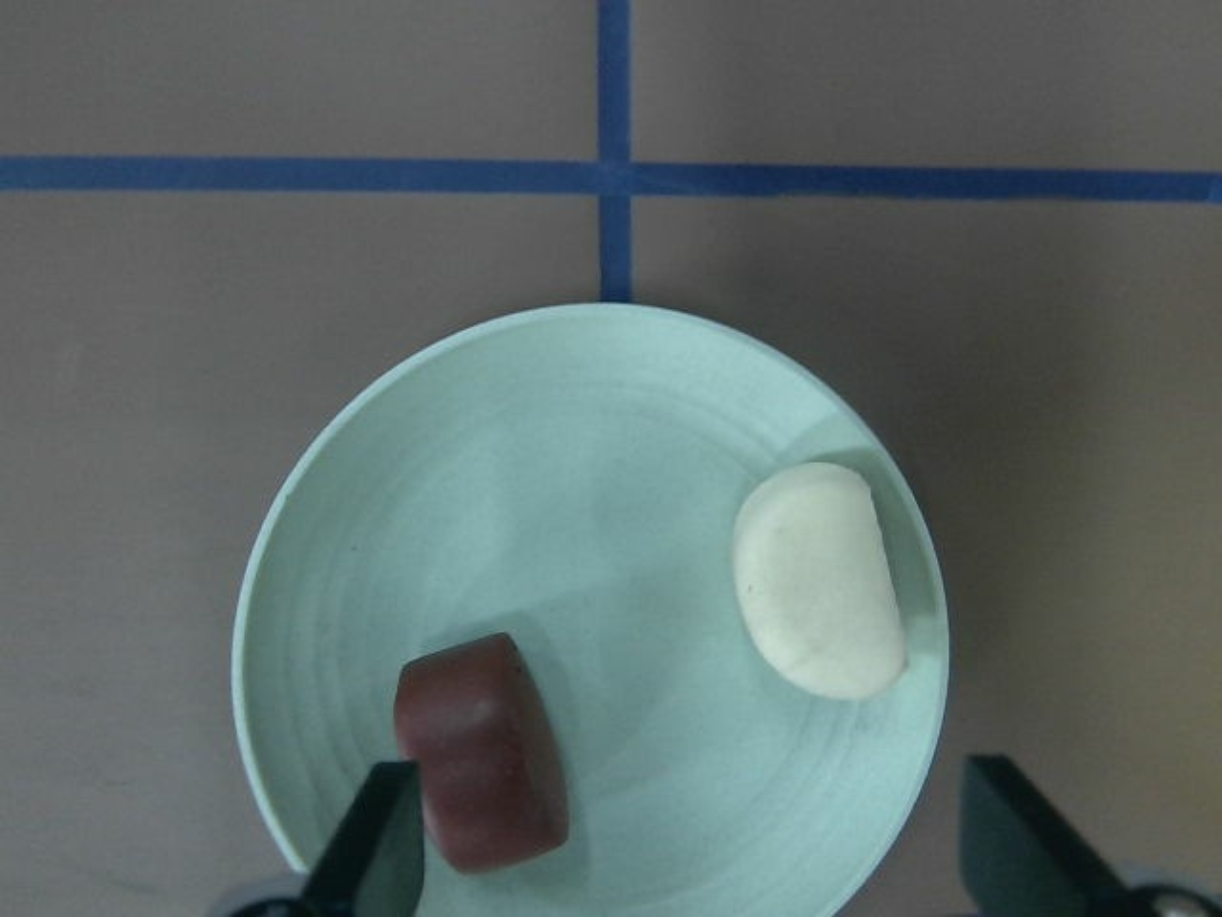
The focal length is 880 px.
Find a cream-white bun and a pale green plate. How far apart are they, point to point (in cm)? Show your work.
Cream-white bun: pixel (821, 579), depth ~ 23.6 cm
Pale green plate: pixel (575, 518), depth ~ 26.7 cm
Offset across the image ~ 6.9 cm
Depth offset = 26.7 - 23.6 = 3.1 cm
Total distance = sqrt(offset across the image**2 + depth offset**2) = sqrt(6.9**2 + 3.1**2) = 7.6 cm
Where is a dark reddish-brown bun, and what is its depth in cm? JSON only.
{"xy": [482, 751], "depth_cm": 23.0}
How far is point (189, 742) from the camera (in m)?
0.26
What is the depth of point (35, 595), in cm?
25.6
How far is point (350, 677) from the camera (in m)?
0.26
